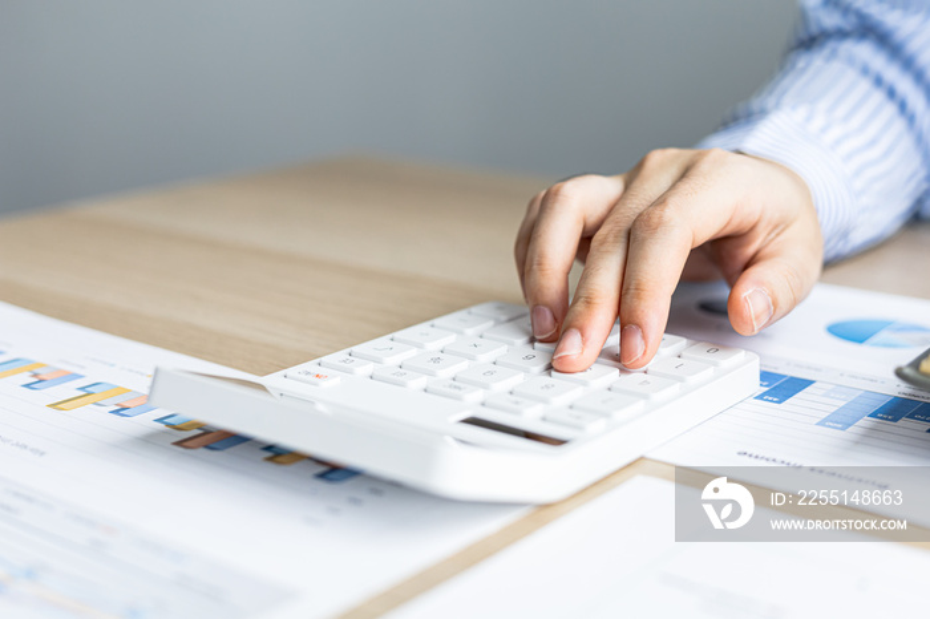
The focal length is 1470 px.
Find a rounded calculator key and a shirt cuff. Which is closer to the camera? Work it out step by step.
Rounded calculator key: at (646, 387), depth ~ 40.1 cm
Shirt cuff: at (804, 164), depth ~ 57.9 cm
Compare the depths: 40.1 < 57.9
Closer: rounded calculator key
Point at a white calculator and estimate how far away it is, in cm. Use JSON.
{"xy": [470, 404], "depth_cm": 39.0}
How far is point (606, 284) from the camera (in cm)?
44.7
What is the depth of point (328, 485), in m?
0.367
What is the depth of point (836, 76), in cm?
64.7
